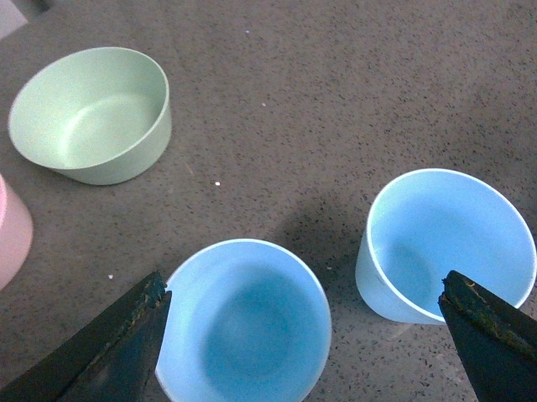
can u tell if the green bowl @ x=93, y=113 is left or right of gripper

left

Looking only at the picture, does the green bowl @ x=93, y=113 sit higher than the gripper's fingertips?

yes

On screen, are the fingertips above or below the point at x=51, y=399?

above

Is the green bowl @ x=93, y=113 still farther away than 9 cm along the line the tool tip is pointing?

yes

